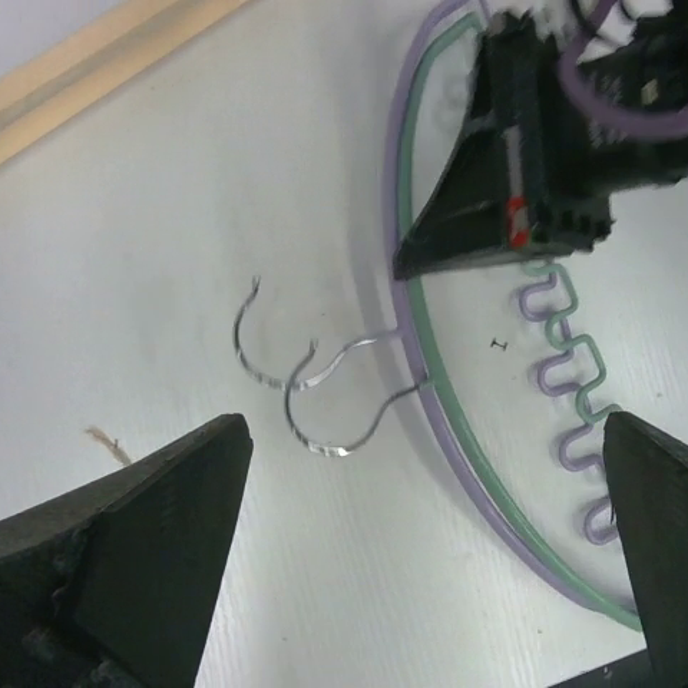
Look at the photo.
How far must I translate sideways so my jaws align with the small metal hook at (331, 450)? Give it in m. 0.055 m left
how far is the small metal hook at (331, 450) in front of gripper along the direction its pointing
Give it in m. 0.098 m
